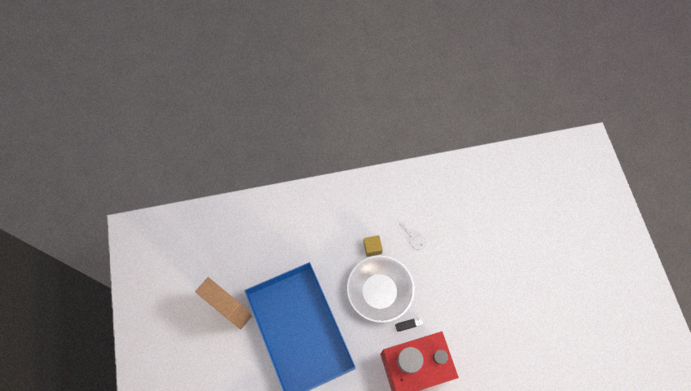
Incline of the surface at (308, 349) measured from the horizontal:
0 degrees
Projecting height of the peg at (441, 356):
14 mm
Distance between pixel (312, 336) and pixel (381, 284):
148 mm
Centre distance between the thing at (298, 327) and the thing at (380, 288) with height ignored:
152 mm
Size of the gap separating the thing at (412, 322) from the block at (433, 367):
25 mm
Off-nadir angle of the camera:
21 degrees
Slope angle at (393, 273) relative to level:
37 degrees
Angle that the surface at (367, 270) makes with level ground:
39 degrees
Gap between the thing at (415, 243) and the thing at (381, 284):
49 mm
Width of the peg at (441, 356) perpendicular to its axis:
21 mm
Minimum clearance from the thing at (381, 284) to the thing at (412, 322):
16 mm
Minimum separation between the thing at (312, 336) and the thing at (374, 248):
97 mm
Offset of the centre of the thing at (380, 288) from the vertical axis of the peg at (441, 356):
145 mm
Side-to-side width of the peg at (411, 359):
37 mm
